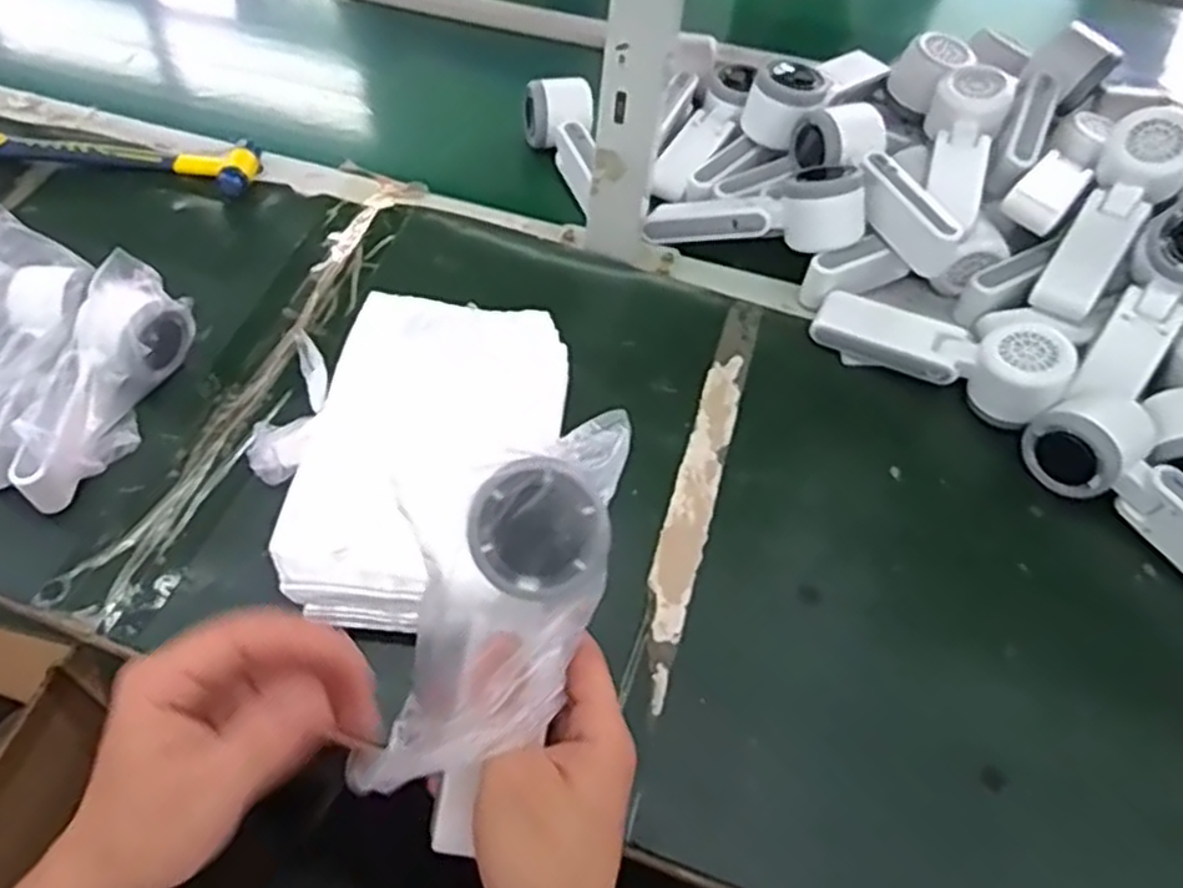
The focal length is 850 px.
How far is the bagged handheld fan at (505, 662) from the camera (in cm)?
34.6
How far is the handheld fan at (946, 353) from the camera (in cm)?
60.2
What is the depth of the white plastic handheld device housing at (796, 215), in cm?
66.6
